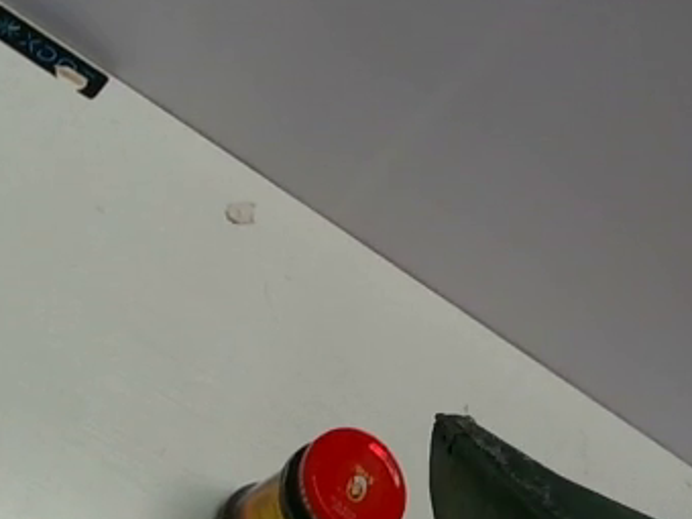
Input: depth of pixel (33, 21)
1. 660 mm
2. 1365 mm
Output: 1.
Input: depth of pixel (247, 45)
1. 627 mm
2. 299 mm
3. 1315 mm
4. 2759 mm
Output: 1.
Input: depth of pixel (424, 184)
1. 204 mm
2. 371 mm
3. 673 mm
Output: 3.
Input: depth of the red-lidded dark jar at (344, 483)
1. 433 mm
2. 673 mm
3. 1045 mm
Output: 1.
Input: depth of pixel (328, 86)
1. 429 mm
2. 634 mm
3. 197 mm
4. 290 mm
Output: 2.
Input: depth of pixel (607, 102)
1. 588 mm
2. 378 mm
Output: 1.
